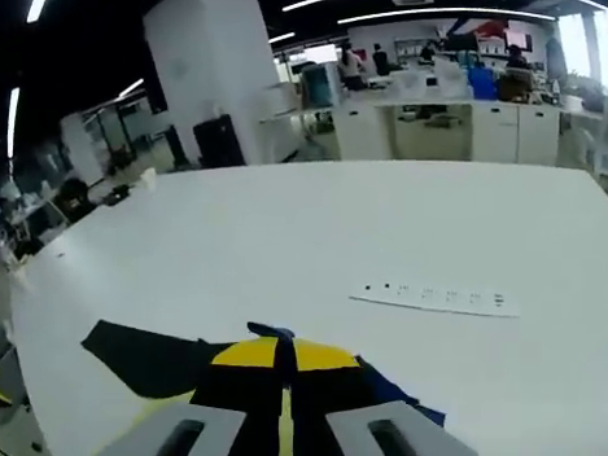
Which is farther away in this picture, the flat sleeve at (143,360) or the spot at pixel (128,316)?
The spot at pixel (128,316).
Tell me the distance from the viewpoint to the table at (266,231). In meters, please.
About 0.689 meters.
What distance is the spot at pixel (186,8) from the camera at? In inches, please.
About 78.6 inches.
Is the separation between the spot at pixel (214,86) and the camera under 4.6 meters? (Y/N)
Y.
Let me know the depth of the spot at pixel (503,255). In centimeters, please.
About 42.0 centimeters.
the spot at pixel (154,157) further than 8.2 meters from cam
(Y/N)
N.
